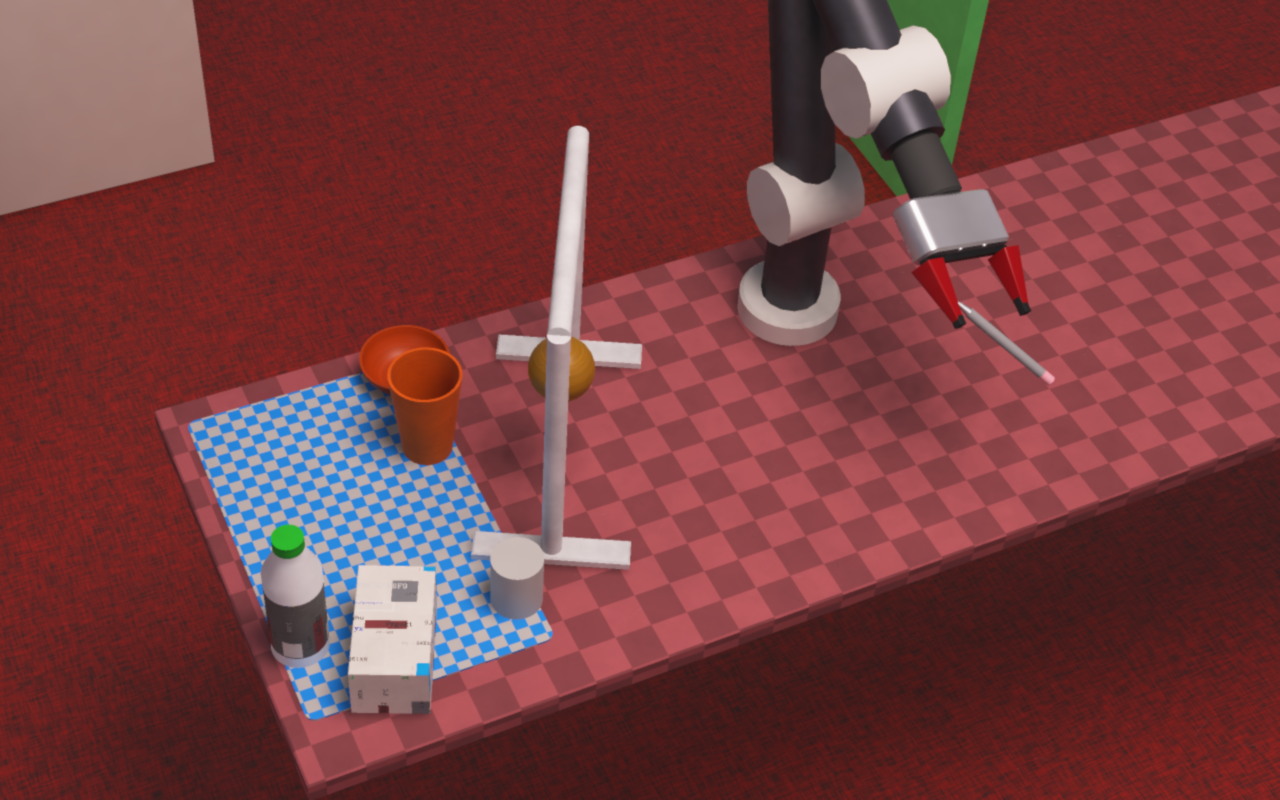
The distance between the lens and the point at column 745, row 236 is 11.6 ft.
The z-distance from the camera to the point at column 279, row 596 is 6.0 ft.
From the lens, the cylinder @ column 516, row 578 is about 6.3 ft away.
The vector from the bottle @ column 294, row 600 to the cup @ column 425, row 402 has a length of 0.9 ft.
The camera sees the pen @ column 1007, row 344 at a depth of 6.2 ft.
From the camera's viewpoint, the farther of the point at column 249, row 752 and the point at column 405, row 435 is the point at column 249, row 752.
